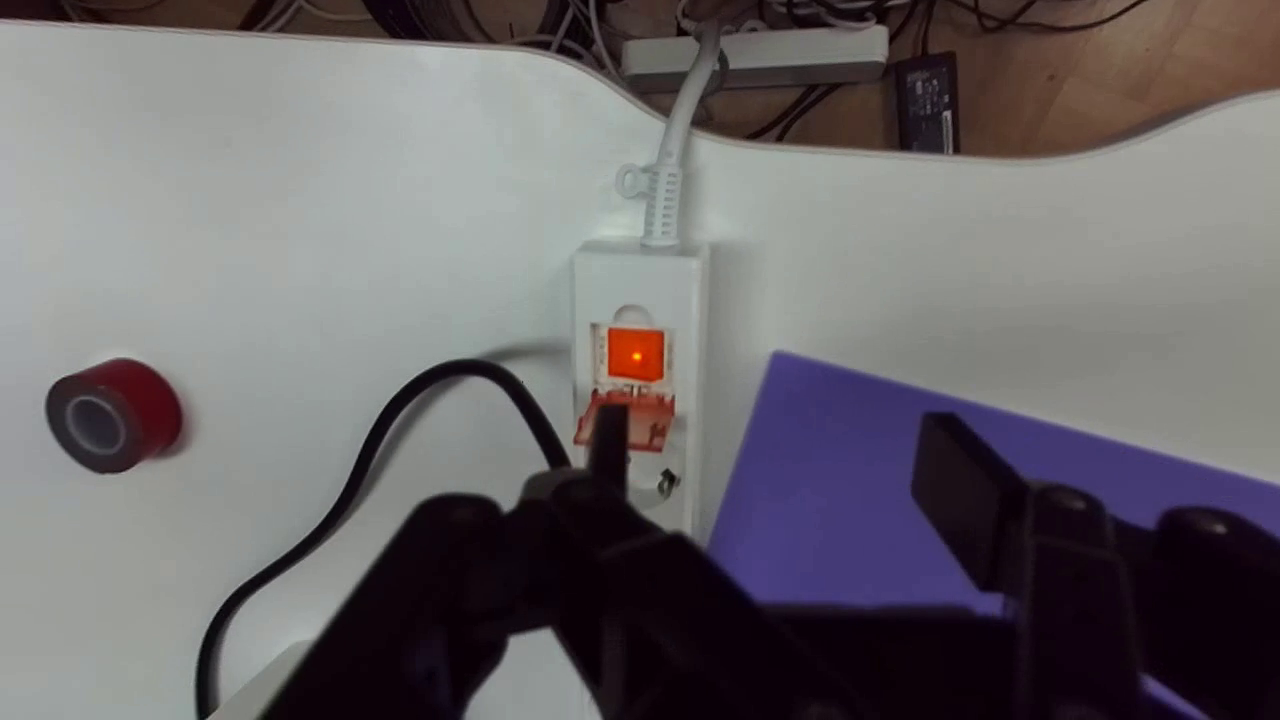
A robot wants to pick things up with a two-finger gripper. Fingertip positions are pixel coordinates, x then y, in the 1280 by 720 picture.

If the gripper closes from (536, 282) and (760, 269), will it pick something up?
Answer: Yes

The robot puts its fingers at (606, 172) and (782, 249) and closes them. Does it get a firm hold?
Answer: No

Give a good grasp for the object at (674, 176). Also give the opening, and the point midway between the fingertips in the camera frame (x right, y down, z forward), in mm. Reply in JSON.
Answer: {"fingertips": [[558, 310], [728, 377]], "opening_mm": 73, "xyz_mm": [0, -8, 293]}

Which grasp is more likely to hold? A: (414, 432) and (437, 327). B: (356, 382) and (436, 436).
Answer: B

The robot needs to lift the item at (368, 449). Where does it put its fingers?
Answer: [[401, 326], [448, 435]]

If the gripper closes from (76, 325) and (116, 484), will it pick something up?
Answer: Yes

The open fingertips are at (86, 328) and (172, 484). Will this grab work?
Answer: Yes

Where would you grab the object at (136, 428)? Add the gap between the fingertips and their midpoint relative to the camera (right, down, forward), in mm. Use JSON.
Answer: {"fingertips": [[78, 345], [168, 471]], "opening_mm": 72, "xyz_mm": [-252, 23, 356]}

